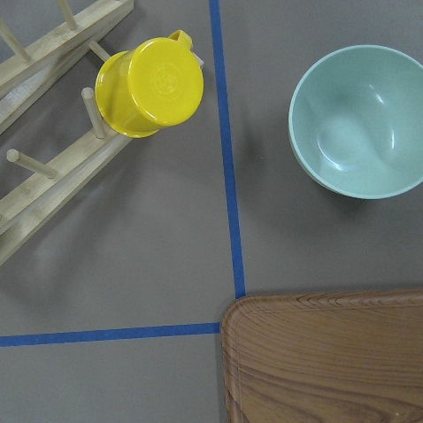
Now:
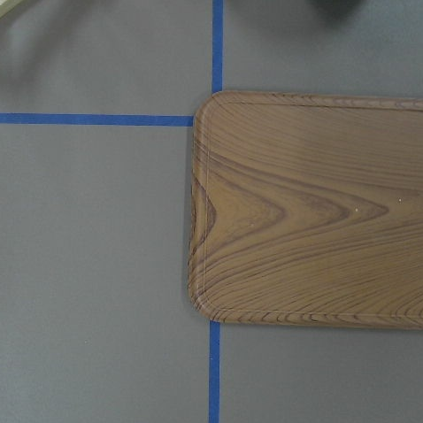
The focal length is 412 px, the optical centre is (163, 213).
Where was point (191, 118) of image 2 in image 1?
[217, 324]
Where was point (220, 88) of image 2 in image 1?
[243, 293]
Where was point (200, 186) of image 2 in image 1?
[233, 401]
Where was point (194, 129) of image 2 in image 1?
[222, 338]
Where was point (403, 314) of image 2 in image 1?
out of view
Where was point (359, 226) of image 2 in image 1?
out of view
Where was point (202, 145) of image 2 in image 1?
[231, 359]
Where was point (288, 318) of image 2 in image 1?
out of view
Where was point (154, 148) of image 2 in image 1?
[183, 359]
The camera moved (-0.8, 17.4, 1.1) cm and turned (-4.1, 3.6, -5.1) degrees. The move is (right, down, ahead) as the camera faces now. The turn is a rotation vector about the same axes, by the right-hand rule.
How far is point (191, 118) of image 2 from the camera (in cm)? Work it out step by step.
In image 1: (217, 324)
Lens distortion: small
Without the rotation = (217, 324) rotated by (4.1, -3.6, 5.1) degrees = (182, 296)
Parallax in y = 296 - 118 = 178 px
Pixels from centre = 296 - 213 = 83 px
Depth = (focal length * move down - pixels from centre * move ahead) / parallax = (412 * 17.4 - 83 * 1.1) / 178 = (7168.8 - 91.3) / 178 = 7077.5 / 178 = 39.8 cm
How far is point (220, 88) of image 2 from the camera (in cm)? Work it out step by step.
In image 1: (243, 293)
Lens distortion: small
Without the rotation = (243, 293) rotated by (4.1, -3.6, 5.1) degrees = (210, 268)
Parallax in y = 268 - 88 = 180 px
Pixels from centre = 268 - 213 = 55 px
Depth = (focal length * move down - pixels from centre * move ahead) / parallax = (412 * 17.4 - 55 * 1.1) / 180 = (7168.8 - 60.5) / 180 = 7108.3 / 180 = 39.5 cm
